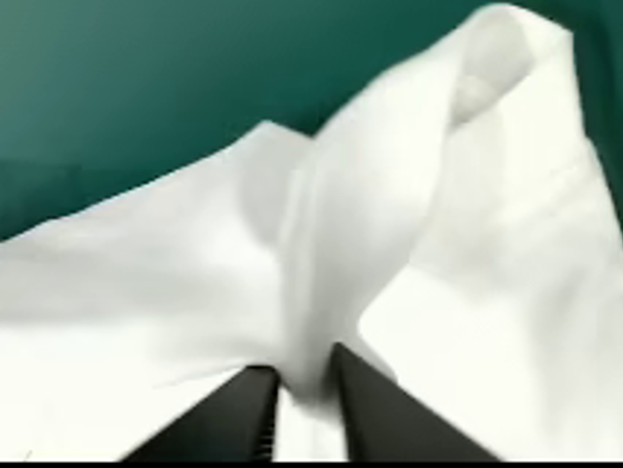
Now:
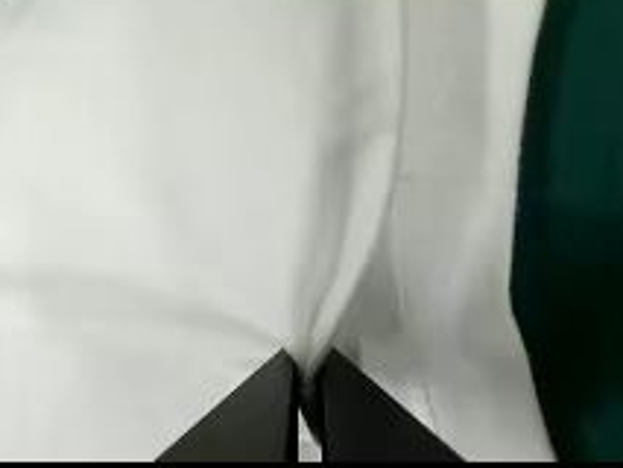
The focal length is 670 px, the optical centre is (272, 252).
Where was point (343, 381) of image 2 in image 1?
on the gripper
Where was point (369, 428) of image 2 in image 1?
on the gripper
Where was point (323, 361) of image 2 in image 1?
on the gripper
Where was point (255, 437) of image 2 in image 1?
on the gripper
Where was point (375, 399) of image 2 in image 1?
on the gripper
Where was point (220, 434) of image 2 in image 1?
on the gripper
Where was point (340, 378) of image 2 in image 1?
on the gripper
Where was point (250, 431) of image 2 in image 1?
on the gripper
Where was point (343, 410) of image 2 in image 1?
on the gripper
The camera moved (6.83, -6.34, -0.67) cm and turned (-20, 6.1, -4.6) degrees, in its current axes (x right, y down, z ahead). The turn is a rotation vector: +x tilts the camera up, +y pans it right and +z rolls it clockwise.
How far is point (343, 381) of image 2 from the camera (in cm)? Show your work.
Match in image 1: it moves with the camera, so can't triangulate
Depth: about 16.4 cm
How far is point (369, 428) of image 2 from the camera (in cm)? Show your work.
Match in image 1: it moves with the camera, so can't triangulate
Depth: about 13.8 cm
